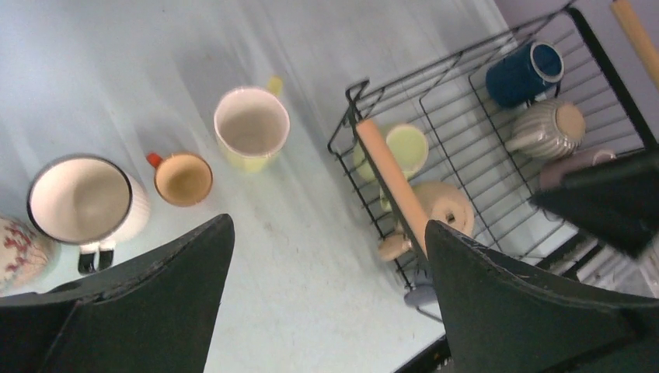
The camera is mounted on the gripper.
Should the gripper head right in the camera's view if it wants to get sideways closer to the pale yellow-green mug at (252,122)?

no

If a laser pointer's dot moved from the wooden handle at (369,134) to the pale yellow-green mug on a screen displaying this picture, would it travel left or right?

left

